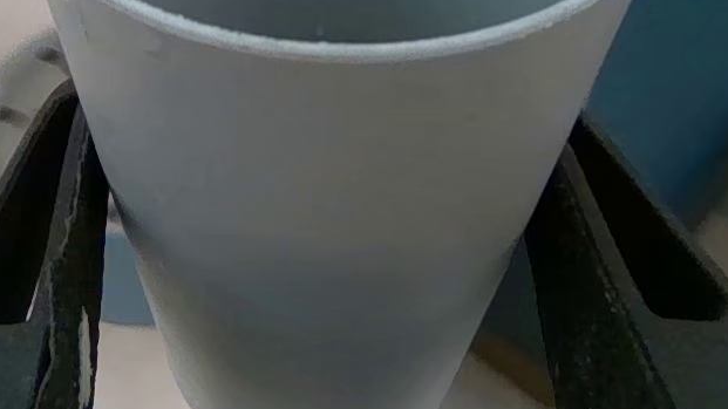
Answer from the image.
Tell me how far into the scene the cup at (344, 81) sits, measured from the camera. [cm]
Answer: 6.8 centimetres.
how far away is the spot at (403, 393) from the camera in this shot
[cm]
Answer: 13.2 centimetres.
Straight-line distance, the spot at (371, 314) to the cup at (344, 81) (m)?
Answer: 0.044 metres.
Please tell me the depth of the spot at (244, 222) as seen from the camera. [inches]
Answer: 3.4 inches.
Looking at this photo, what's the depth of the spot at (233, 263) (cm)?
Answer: 9.6 centimetres.
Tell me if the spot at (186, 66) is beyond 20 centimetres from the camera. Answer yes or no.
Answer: No.
